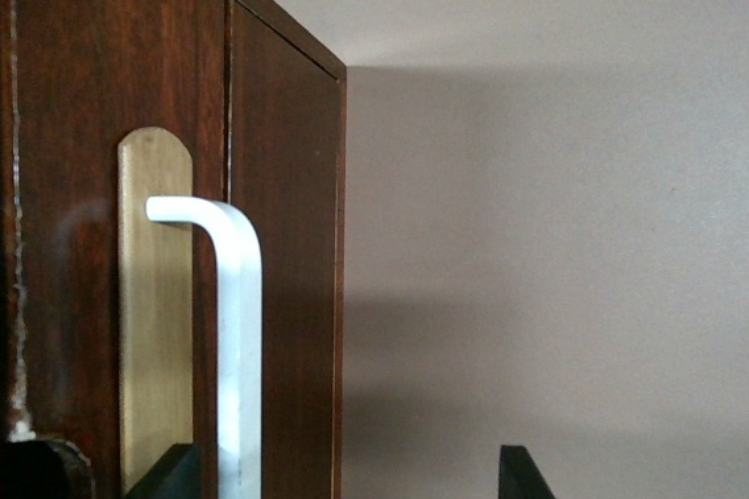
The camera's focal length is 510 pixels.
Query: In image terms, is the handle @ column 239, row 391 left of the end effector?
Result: Yes.
